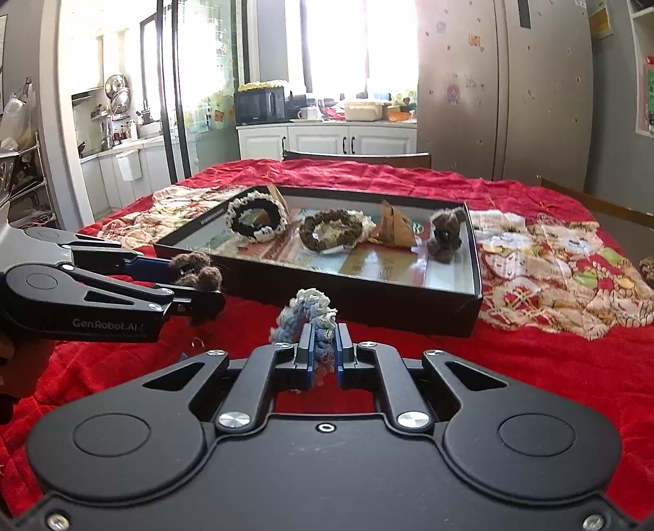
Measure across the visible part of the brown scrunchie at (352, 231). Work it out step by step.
Physical span ≈ 6.8 cm
Opposite edges: (299, 235), (360, 222)
Apparent span = √((360 - 299)² + (235 - 222)²) = 62 px
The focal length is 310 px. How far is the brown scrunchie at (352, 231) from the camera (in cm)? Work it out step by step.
Depth = focal length · physical span / apparent span = 310 · 6.8 / 62 = 34.0 cm
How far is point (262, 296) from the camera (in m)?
0.265
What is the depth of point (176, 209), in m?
0.521
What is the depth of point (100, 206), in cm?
301.7
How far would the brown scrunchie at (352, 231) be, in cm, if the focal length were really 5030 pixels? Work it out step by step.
Depth = focal length · physical span / apparent span = 5030 · 6.8 / 62 = 551.7 cm
